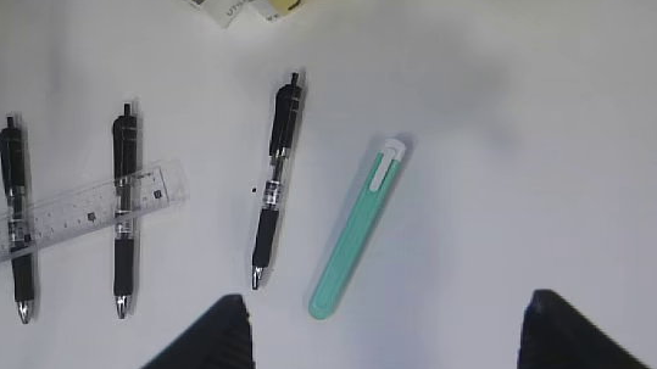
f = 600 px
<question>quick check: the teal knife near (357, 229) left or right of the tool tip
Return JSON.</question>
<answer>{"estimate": "left"}</answer>
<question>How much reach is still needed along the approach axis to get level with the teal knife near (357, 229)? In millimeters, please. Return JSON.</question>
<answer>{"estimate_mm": 239}</answer>
